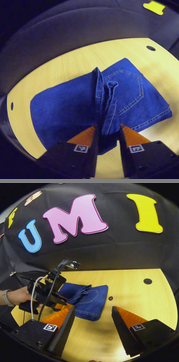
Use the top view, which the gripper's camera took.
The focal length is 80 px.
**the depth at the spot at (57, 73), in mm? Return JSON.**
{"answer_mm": 275}

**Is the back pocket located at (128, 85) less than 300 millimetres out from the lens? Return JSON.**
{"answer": true}

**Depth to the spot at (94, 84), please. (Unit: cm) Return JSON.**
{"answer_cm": 20.0}

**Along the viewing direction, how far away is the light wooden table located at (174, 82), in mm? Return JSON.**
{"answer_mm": 164}

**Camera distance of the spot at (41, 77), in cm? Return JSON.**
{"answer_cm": 28.9}

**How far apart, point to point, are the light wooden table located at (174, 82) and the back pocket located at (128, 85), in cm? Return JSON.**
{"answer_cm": 21.4}

